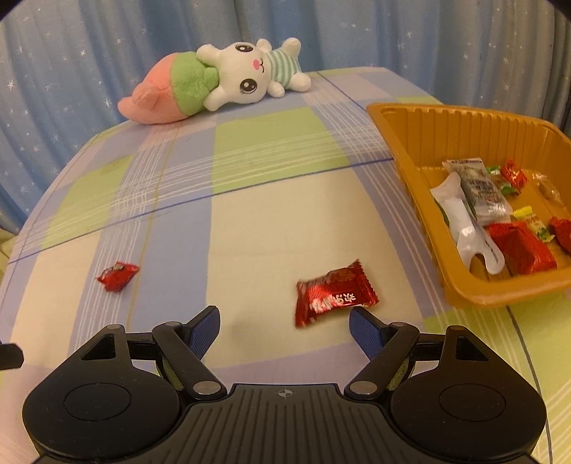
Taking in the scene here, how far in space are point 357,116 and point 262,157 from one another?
6.11 inches

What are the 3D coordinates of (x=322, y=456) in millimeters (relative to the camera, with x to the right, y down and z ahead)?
(7, 38, 37)

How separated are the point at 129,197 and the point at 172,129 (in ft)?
0.60

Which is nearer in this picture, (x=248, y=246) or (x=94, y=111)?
(x=248, y=246)

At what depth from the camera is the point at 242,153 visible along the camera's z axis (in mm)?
307

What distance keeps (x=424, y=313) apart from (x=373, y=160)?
0.568ft

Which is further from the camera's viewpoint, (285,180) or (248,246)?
(285,180)

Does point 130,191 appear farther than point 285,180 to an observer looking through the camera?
Yes

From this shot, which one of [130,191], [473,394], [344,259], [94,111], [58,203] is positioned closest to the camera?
[473,394]

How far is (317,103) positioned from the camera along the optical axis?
37.6 cm

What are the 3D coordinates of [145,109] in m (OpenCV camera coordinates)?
(-0.239, -0.238, 0.370)

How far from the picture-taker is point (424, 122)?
8.44 inches

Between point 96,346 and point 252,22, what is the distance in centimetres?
67.5

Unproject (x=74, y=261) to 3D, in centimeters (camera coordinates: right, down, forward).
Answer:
(-24.7, 1.7, 24.2)

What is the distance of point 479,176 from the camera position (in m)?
0.19

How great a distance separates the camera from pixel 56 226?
299 millimetres

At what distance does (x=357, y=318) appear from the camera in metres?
0.12

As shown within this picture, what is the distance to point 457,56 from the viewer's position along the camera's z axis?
49.8 centimetres

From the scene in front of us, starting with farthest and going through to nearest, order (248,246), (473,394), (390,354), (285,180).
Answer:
(285,180), (248,246), (390,354), (473,394)

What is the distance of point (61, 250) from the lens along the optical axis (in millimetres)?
261

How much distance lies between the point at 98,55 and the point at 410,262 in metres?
0.80

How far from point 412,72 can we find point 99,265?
886 mm

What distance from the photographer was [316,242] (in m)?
0.21
